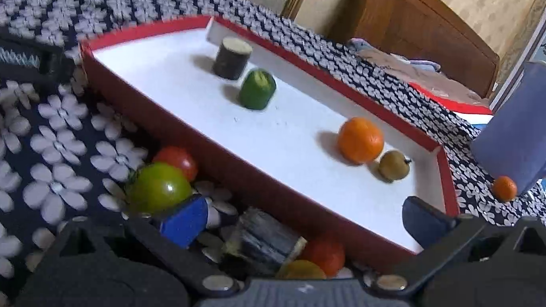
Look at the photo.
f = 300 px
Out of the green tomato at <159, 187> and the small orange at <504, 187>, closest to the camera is the green tomato.
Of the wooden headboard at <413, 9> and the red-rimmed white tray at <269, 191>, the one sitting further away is the wooden headboard.
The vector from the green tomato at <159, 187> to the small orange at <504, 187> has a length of 18 in.
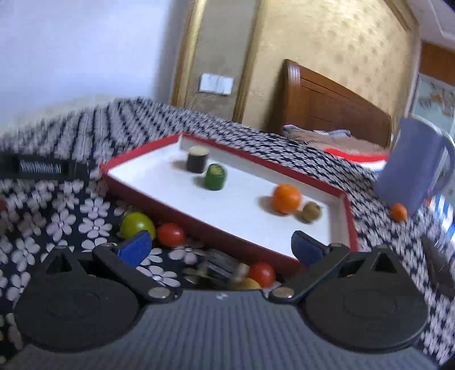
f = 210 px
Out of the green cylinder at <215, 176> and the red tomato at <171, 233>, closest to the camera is the red tomato.
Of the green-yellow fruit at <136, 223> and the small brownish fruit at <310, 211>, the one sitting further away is the small brownish fruit.
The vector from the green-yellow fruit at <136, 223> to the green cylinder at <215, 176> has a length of 5 in.
